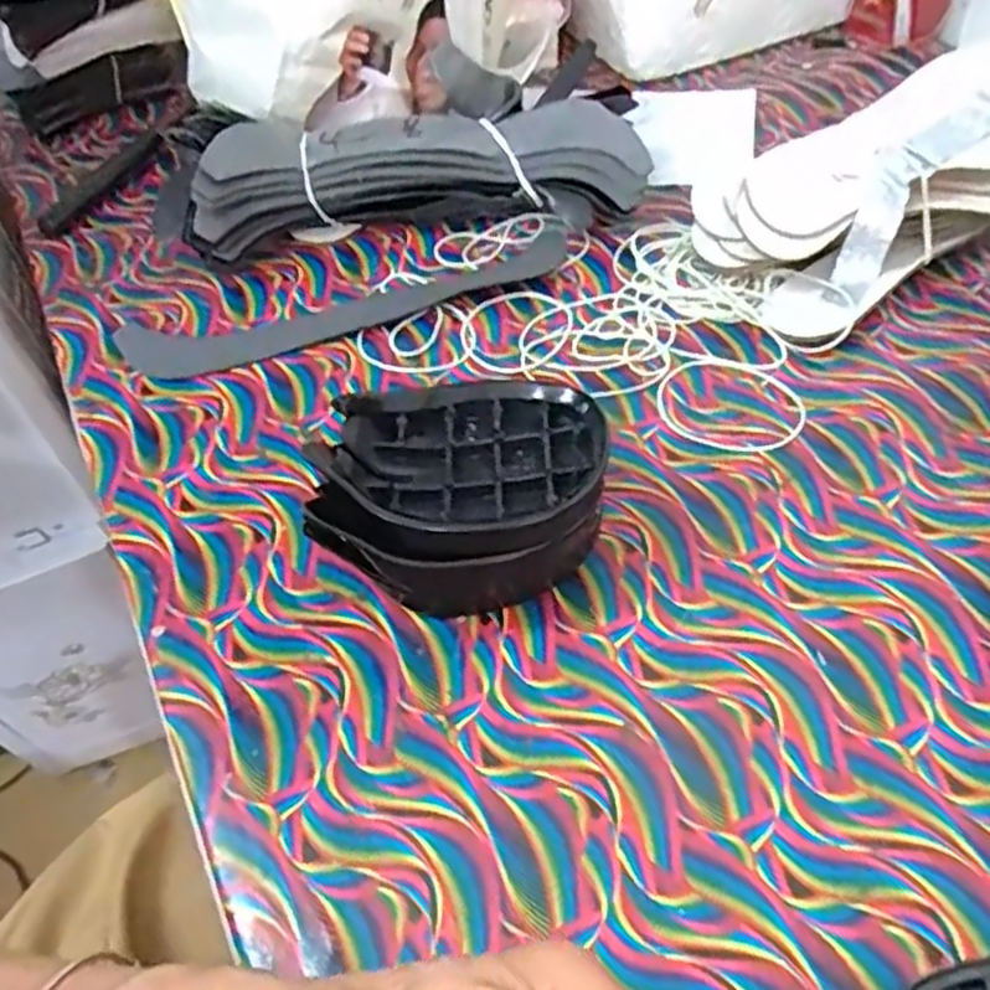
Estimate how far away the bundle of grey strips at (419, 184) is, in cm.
55.9
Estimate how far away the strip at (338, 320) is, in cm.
52.7
